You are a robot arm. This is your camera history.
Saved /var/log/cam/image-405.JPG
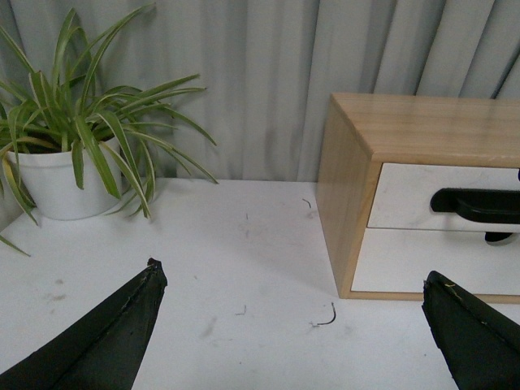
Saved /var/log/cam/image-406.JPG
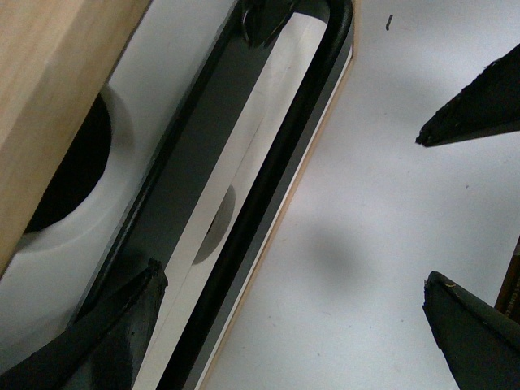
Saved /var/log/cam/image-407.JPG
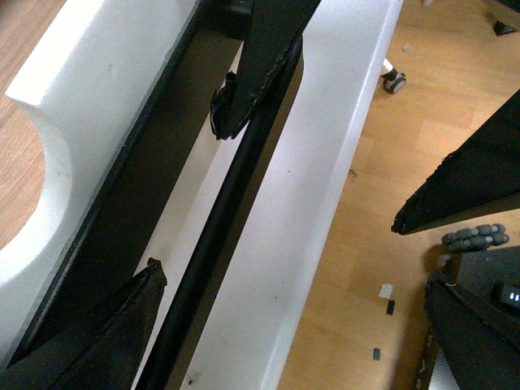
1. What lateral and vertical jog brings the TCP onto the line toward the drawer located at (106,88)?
To point right at the drawer located at (106,88), I need to shift 4.5 cm left and 5.4 cm up.
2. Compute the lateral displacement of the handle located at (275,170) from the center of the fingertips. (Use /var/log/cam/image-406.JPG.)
To line the gripper up with the handle located at (275,170), it needs to move 0.4 cm left.
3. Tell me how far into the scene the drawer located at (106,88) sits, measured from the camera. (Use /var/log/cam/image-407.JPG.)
Seen from the camera, the drawer located at (106,88) lies at a depth of 7.6 cm.
